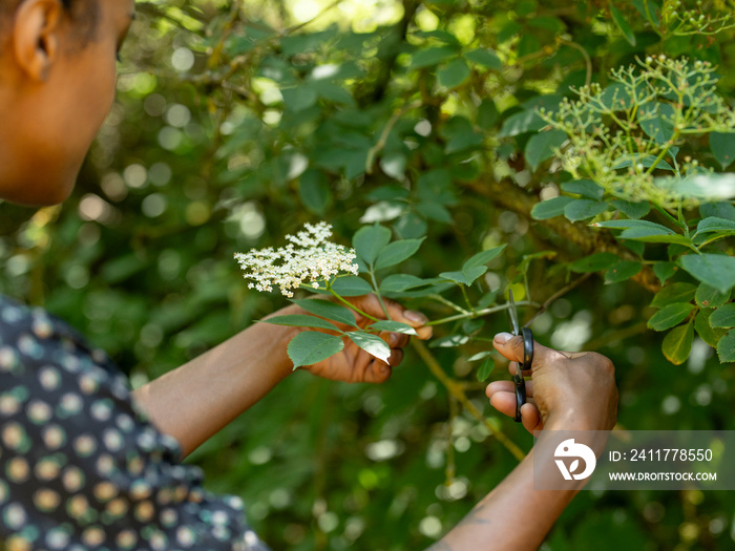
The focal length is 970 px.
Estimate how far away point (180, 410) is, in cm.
83.8
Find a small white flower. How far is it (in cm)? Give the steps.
Position in the image: (297, 261)
Endpoints: (245, 272), (353, 250)
Apparent size = sqrt((353 - 245)^2 + (272 - 250)^2) = 110 px
Real size ≈ 8.7 cm
Depth = focal length * real size / apparent size = 970 * 8.7 / 110 = 76.7 cm
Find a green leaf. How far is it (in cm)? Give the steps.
Position in the image: (631, 225)
Endpoints: (590, 224), (673, 231)
Apparent size = sqrt((673 - 590)^2 + (231 - 224)^2) = 83 px
Real size ≈ 5.8 cm
Depth = focal length * real size / apparent size = 970 * 5.8 / 83 = 67.8 cm
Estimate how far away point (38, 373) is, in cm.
63.8
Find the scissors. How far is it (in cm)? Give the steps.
Position in the image: (525, 357)
Endpoints: (511, 291), (520, 421)
Apparent size = sqrt((520 - 511)^2 + (421 - 291)^2) = 130 px
Real size ≈ 10.1 cm
Depth = focal length * real size / apparent size = 970 * 10.1 / 130 = 75.4 cm
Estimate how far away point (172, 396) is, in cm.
84.4
